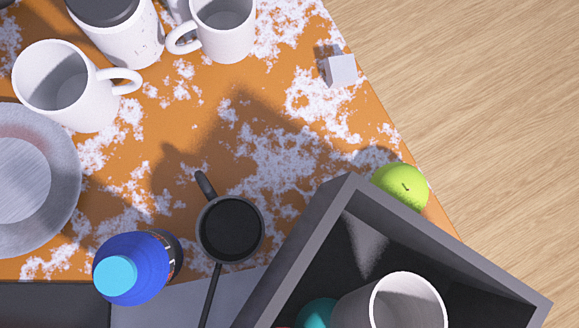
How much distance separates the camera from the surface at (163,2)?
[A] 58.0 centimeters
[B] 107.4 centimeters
A
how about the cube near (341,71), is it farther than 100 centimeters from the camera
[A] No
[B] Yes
A
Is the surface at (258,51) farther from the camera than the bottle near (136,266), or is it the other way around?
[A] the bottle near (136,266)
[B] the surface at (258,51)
B
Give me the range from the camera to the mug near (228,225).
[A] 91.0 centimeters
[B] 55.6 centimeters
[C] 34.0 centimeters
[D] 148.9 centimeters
B
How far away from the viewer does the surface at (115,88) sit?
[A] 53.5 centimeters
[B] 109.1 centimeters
A
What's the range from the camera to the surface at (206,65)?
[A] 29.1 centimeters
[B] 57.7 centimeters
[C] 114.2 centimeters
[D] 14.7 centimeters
B
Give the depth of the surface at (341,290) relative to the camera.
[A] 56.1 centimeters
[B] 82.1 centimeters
A
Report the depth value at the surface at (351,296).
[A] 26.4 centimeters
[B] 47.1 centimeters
B
